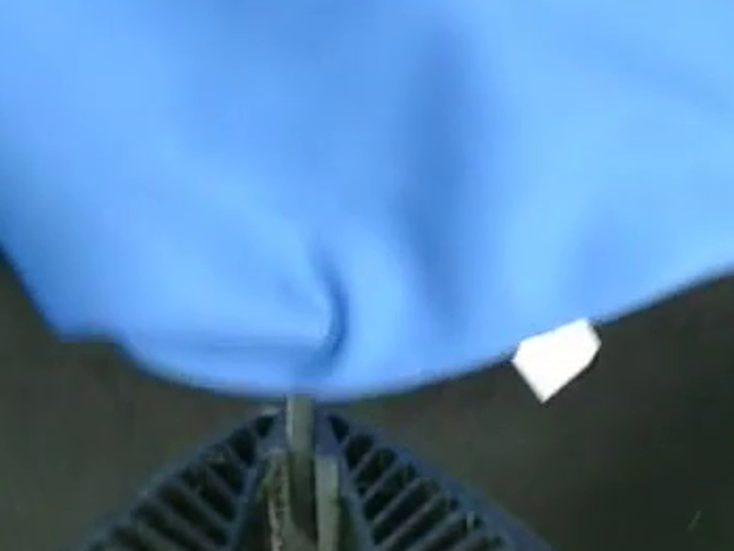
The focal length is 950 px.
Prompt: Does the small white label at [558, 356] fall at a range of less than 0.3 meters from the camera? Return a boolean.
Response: true

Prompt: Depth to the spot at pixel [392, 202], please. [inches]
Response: ~7.0 inches

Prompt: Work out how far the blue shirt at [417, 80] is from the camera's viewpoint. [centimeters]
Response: ~17.2 centimeters

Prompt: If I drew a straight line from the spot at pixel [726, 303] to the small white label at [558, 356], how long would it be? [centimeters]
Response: ~3.4 centimeters

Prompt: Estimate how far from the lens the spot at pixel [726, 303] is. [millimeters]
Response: ~185 millimeters

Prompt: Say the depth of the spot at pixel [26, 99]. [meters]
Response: ~0.172 meters

